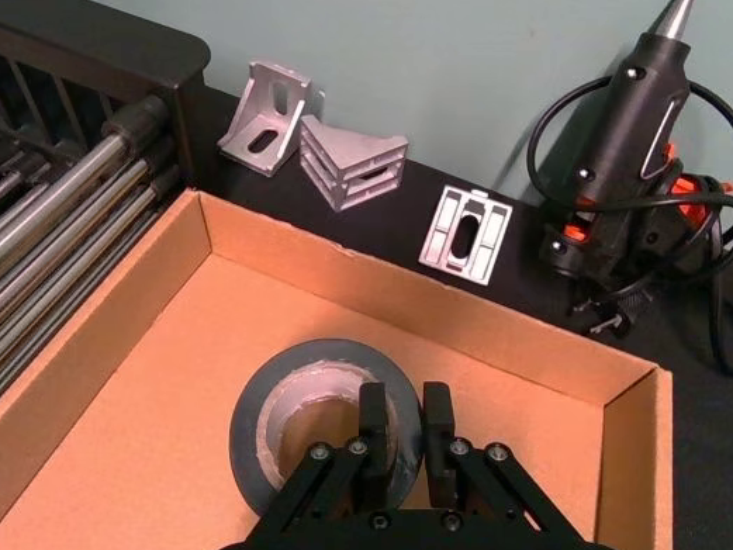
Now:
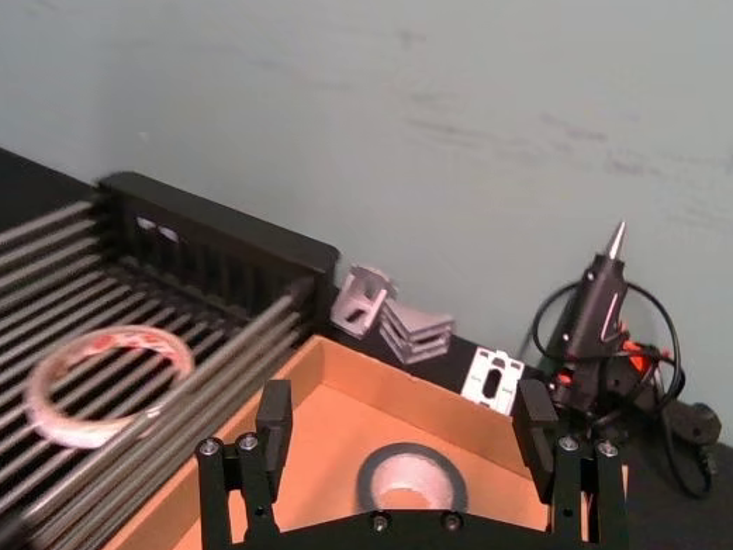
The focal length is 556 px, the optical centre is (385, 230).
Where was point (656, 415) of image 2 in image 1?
[704, 279]
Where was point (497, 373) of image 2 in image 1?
[473, 221]
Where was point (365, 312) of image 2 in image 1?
[276, 135]
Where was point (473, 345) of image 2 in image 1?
[438, 175]
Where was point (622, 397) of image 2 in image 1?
[659, 257]
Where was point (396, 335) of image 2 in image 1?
[322, 170]
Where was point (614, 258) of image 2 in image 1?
[672, 39]
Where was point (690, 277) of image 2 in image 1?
out of view
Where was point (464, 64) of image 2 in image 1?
out of view
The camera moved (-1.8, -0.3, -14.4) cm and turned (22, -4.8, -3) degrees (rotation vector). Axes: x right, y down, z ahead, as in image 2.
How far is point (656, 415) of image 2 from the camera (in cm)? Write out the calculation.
In image 1: (704, 279)
Lens distortion: small
Corrected for the turn = (704, 279) rotated by (-22, 4.8, 3) degrees = (807, 547)
Shift in x = 807 − 656 = 151 px
Pixels from centre = 807 − 385 = 422 px
Depth = (focal length × move right − pixels from centre × move ahead) / shift = (556 × (-1.8) − 422 × (-14.4)) / 151 = (-1000.8 − (-6076.8)) / 151 = 5076 / 151 = 33.6 cm
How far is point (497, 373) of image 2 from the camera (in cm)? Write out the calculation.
In image 1: (473, 221)
Lens distortion: small
Corrected for the turn = (473, 221) rotated by (-22, 4.8, 3) degrees = (525, 453)
Shift in y = 453 − 373 = 80 px
Pixels from centre = 453 − 230 = 223 px
Depth = (focal length × move down − pixels from centre × move ahead) / shift = (556 × (-0.3) − 223 × (-14.4)) / 80 = (-166.8 − (-3211.2)) / 80 = 3044.4 / 80 = 38.1 cm
